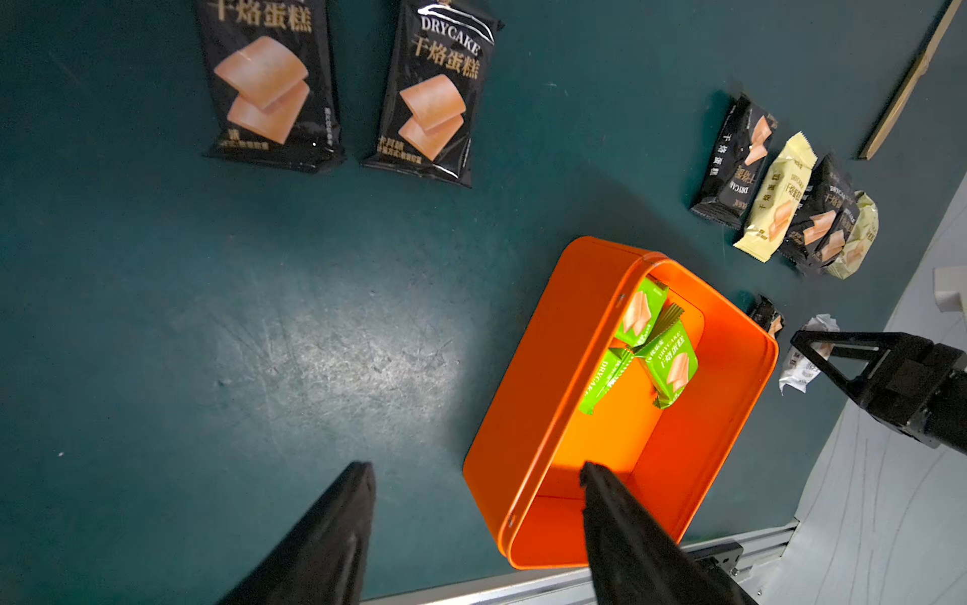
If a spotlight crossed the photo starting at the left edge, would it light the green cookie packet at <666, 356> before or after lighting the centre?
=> after
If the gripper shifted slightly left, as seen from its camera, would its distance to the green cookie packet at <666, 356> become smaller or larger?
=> larger
